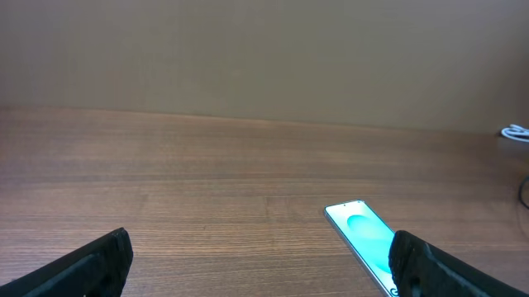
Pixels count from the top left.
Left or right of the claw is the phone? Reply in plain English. From what I can see, right.
